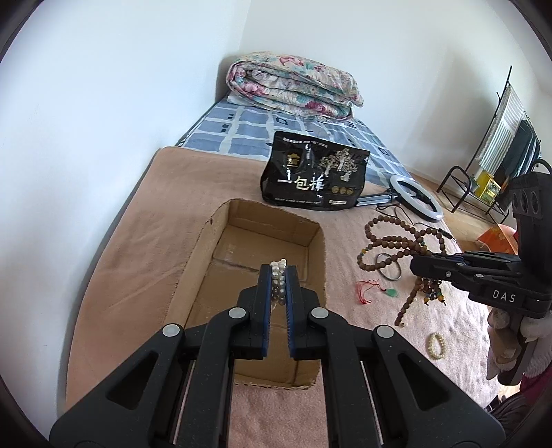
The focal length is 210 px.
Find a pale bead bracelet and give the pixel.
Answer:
(436, 345)

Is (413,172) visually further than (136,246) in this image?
Yes

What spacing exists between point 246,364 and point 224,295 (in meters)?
0.104

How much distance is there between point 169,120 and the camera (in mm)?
503

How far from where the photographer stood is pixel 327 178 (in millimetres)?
459

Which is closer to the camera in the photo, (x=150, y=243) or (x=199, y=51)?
(x=150, y=243)

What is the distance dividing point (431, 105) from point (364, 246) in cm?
185.4

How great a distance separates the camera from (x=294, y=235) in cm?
37.5

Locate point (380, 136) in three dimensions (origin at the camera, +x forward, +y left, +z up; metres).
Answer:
(1.611, -0.901, 0.709)

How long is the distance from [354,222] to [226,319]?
0.458m

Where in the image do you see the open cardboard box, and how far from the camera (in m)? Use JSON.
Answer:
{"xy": [204, 241], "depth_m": 0.287}

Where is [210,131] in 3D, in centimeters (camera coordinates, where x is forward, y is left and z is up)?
(69.4, 23.6, 30.6)

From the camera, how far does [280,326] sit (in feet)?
0.876

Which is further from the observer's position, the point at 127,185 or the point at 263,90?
the point at 263,90

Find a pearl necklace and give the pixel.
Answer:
[278, 279]

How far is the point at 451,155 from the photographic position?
165.9 centimetres

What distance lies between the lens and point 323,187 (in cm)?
46.5

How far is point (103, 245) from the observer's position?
28.1 centimetres

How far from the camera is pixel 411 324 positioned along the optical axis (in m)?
0.305

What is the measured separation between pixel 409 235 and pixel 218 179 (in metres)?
0.521
